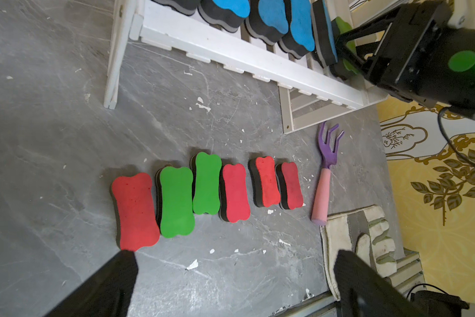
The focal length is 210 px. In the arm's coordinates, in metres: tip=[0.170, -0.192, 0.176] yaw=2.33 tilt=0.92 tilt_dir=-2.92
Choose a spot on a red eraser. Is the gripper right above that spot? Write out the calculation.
Red eraser: pixel (134, 211)
Spot straight below the gripper: (148, 232)
Error right in the image ≈ -0.016 m
Error up in the image ≈ 0.019 m
Image right, in the arm's axes = (cos(yaw), sin(yaw)) = (cos(2.33), sin(2.33)) = (-0.688, 0.725)
Image up, in the arm's axes = (-sin(yaw), cos(yaw)) = (-0.725, -0.688)
Move = error right * image right + error up * image up = -0.016 * (-0.688, 0.725) + 0.019 * (-0.725, -0.688) = (-0.003, -0.025) m
Goal = tip + move = (0.170, -0.192) + (-0.003, -0.025) = (0.167, -0.217) m
Length of the move = sqrt((-0.003)^2 + (-0.025)^2) = 0.025 m
Lined up (within 0.02 m)? 0.025 >= 0.02, so no
